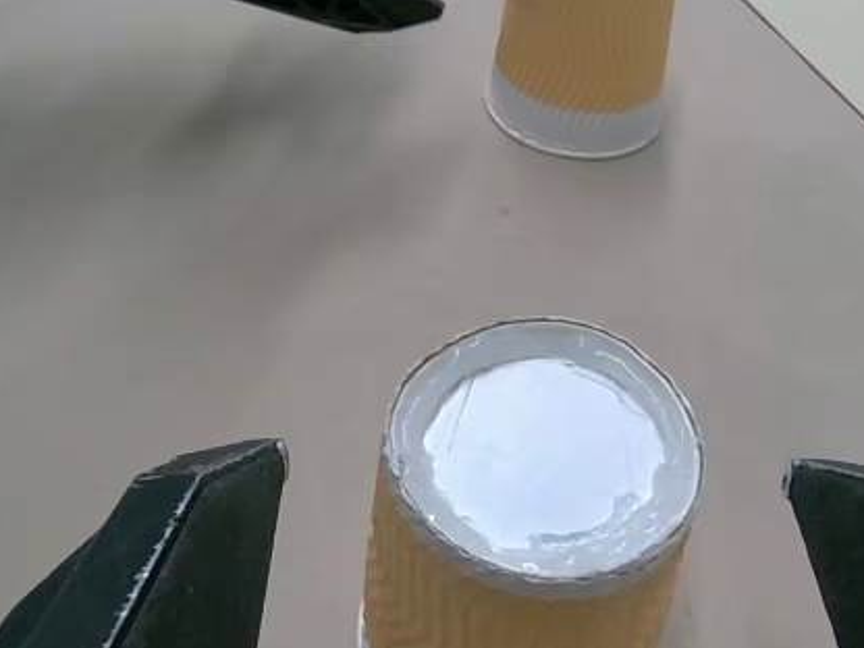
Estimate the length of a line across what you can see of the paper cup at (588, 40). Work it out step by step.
True size ≈ 6.3 cm
Endpoints: (501, 32), (667, 48)
Size in pixels = √((667 − 501)² + (48 − 32)²) = 167 px
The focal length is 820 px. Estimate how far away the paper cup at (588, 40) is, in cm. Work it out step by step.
Distance from the camera = focal length × true size / size in pixels = 820 × 6.3 / 167 = 30.9 cm
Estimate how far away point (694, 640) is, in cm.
20.5
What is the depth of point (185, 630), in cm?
6.8
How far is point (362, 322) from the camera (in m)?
0.269
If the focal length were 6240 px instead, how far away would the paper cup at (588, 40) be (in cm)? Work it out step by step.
Distance from the camera = focal length × true size / size in pixels = 6240 × 6.3 / 167 = 235.4 cm
